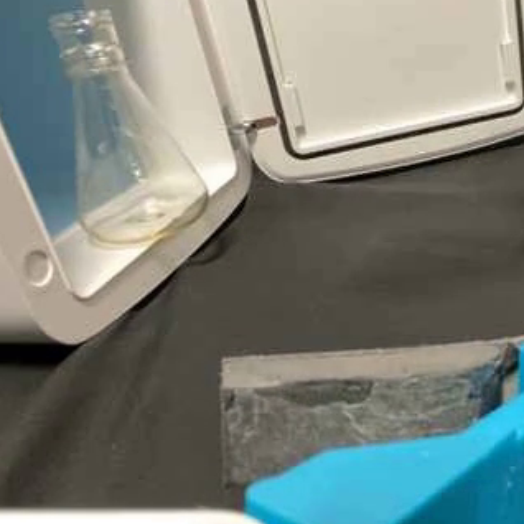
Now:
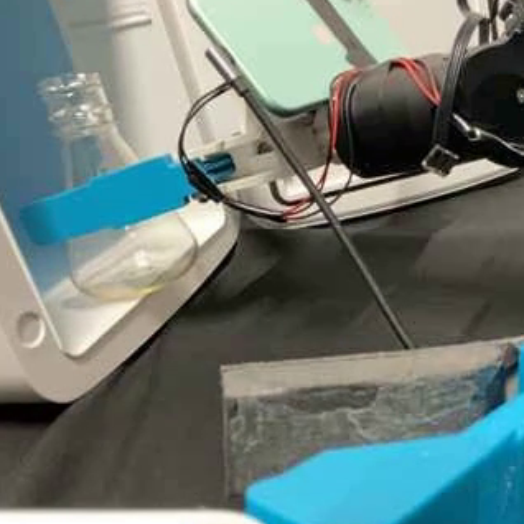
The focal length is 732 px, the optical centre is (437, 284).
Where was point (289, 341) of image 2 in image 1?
[298, 293]
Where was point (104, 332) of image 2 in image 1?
[114, 275]
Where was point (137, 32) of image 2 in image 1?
out of view
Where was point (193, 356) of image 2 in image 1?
[202, 305]
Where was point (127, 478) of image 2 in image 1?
[134, 421]
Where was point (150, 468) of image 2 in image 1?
[158, 413]
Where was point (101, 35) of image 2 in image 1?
out of view
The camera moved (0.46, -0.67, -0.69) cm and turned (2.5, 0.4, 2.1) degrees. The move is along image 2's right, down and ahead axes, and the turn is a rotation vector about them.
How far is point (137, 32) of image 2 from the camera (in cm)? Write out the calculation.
In image 1: out of view, so can't triangulate
Depth by eye ≈ 54.0 cm
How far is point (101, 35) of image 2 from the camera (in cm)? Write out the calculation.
In image 1: out of view, so can't triangulate
Depth by eye ≈ 54.2 cm
